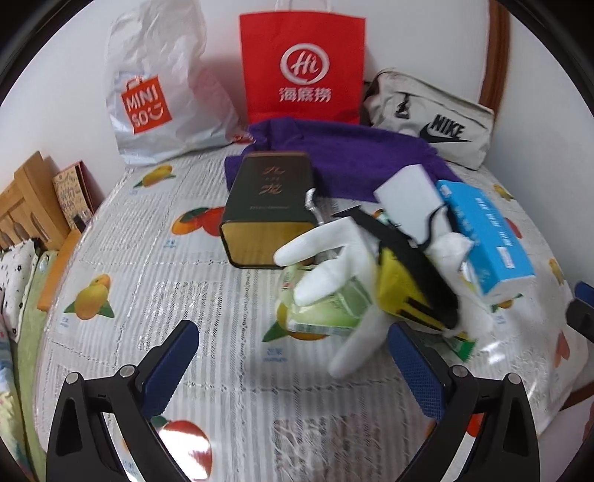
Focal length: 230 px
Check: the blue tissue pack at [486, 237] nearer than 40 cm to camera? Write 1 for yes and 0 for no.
1
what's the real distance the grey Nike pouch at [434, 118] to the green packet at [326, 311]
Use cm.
46.9 cm.
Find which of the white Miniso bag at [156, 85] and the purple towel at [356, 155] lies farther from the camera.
The purple towel.
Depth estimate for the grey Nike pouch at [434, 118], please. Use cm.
34.7 cm.
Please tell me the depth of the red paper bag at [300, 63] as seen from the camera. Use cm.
29.9 cm.
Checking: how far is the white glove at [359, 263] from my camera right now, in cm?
16.4 cm.
